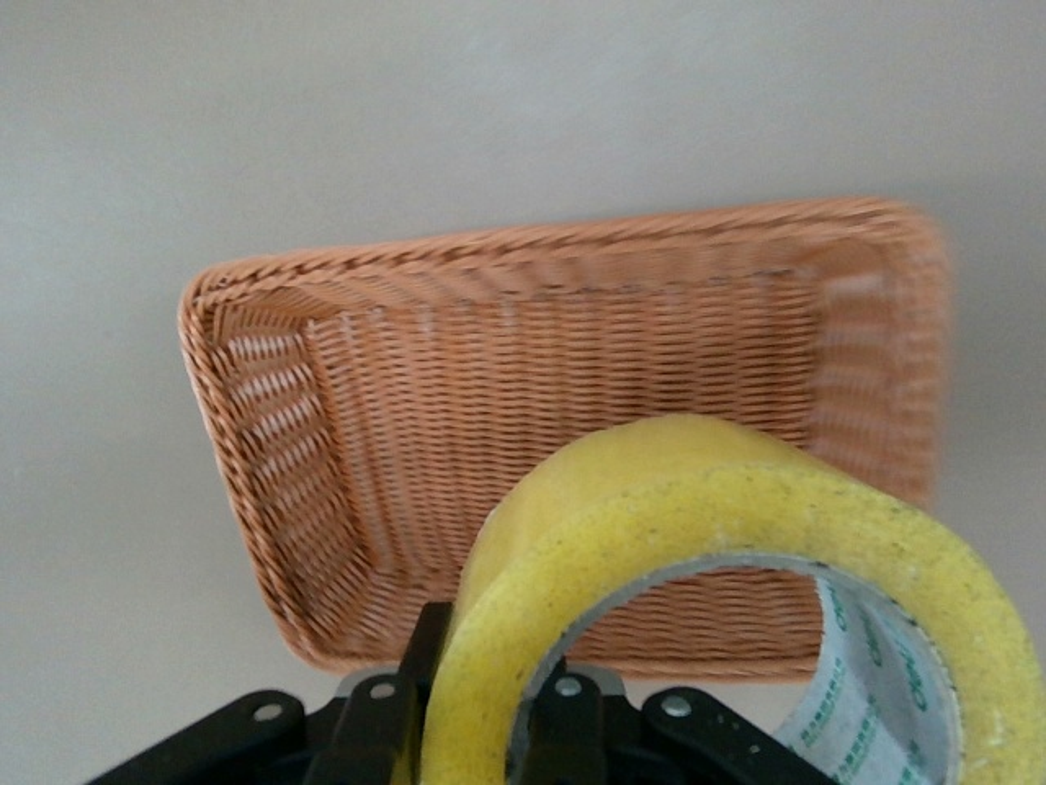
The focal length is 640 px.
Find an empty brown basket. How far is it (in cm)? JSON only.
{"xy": [489, 376], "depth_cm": 35.2}
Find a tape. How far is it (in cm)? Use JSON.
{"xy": [737, 493], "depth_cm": 10.5}
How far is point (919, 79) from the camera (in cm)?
27.9
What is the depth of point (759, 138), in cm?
29.5
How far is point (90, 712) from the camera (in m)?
0.505
